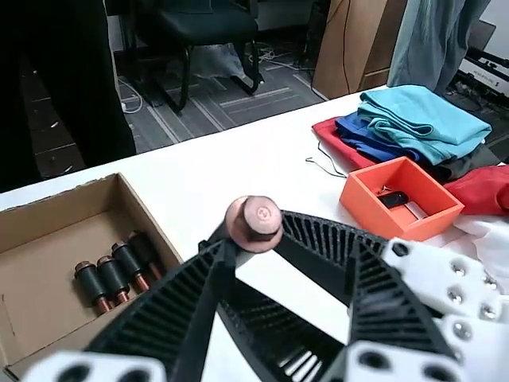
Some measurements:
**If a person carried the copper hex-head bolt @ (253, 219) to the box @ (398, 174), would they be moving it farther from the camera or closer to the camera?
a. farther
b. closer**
a

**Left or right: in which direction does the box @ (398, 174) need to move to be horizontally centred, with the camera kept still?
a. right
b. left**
b

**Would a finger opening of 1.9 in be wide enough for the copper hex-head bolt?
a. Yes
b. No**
a

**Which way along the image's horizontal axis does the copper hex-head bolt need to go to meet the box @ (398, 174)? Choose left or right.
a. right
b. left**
a

